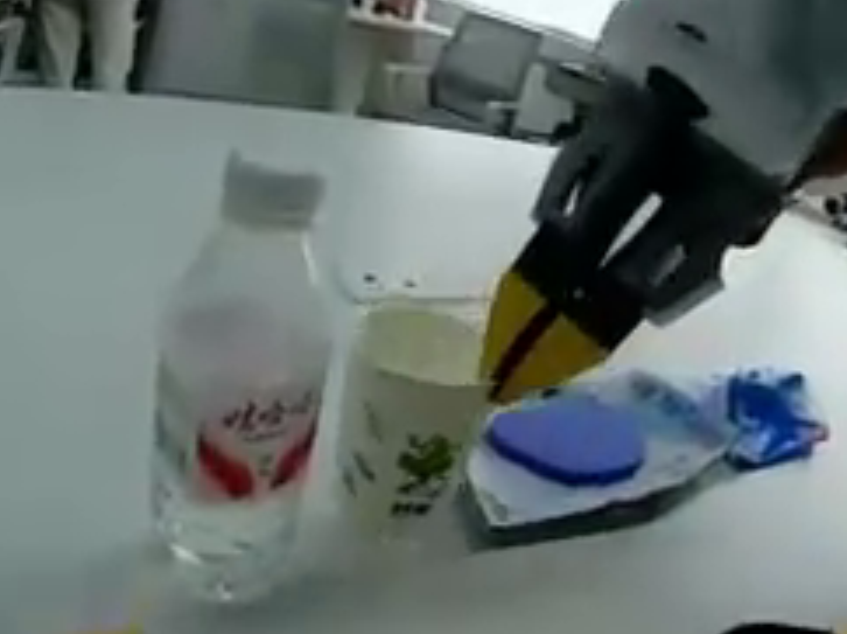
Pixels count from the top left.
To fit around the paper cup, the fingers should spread 0.057 m.
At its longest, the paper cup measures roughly 0.091 m.
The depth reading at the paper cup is 0.275 m.
